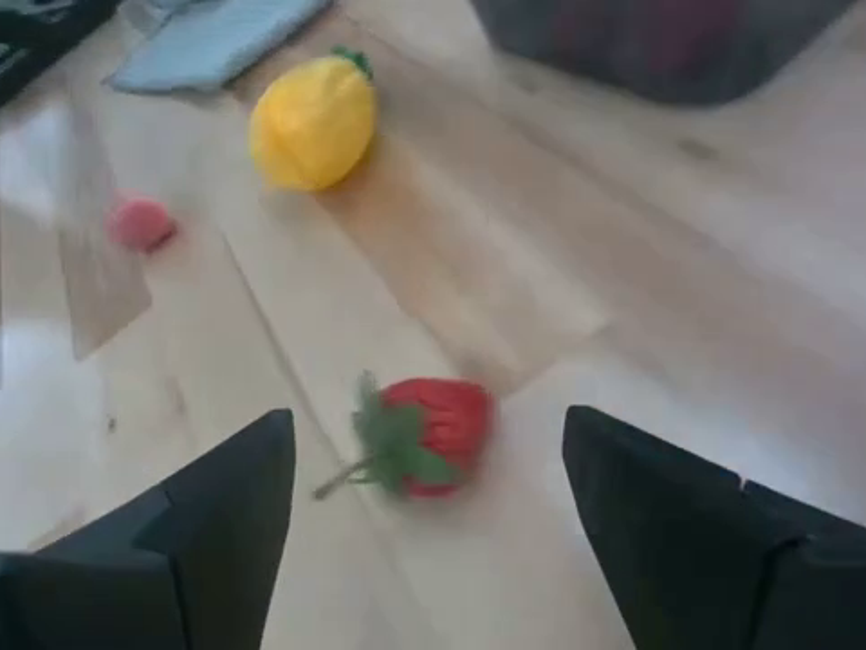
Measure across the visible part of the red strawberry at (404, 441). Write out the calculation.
Actual size ≈ 3.1 cm
Edge pixels: (401, 491), (408, 379)
Apparent size = √((408 - 401)² + (491 - 379)²) = 112 px
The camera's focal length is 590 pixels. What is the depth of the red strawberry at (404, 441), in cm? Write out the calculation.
Depth = focal length × actual size / apparent size = 590 × 3.1 / 112 = 16.3 cm
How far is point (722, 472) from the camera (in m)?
0.08
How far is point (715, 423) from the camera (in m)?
0.14
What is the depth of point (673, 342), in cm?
15.5
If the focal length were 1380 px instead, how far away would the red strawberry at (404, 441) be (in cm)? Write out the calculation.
Depth = focal length × actual size / apparent size = 1380 × 3.1 / 112 = 38.2 cm
